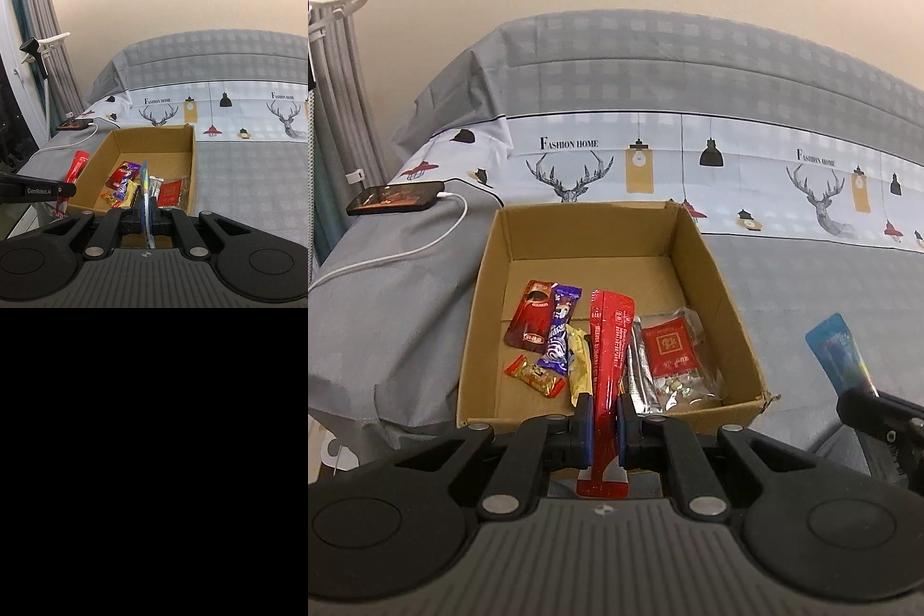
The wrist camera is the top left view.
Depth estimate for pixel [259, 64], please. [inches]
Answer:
24.9 inches
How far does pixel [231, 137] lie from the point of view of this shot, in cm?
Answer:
67.4 centimetres
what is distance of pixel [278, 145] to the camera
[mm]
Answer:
566 millimetres
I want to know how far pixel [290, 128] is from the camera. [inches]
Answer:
24.2 inches
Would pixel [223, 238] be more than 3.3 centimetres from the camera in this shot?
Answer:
yes
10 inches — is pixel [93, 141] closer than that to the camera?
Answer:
no
